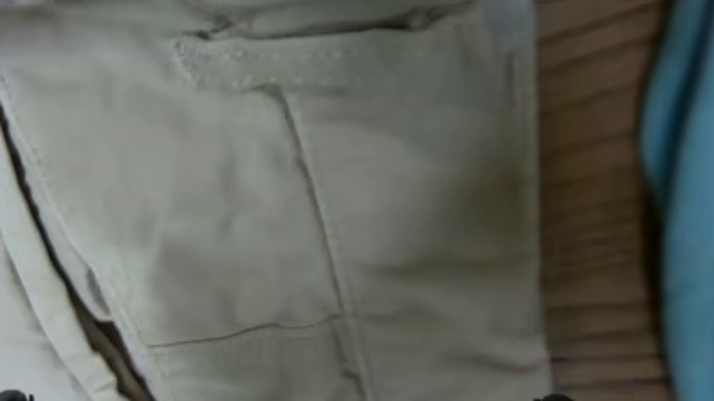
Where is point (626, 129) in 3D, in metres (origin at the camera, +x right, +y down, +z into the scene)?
(0.075, -0.020, 0.176)

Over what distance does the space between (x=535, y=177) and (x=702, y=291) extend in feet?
0.166

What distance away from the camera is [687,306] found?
0.165 m

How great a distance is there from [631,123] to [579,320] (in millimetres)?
61

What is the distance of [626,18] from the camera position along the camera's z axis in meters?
0.170

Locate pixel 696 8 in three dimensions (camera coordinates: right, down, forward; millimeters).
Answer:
(82, -47, 156)

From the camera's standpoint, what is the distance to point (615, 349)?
0.623ft

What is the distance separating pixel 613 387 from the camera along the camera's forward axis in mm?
193

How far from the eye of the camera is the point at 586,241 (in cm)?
18.4

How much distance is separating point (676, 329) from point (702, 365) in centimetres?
1.1

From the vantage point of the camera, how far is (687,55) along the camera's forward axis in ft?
0.513

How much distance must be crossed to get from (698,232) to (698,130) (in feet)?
0.084

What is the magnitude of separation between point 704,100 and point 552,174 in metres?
0.043

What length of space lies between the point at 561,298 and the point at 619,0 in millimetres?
87

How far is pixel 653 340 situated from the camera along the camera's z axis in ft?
0.617

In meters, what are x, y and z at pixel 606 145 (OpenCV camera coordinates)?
(0.070, -0.016, 0.177)

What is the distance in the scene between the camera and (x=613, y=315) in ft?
0.616

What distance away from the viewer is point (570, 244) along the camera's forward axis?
18.5 centimetres
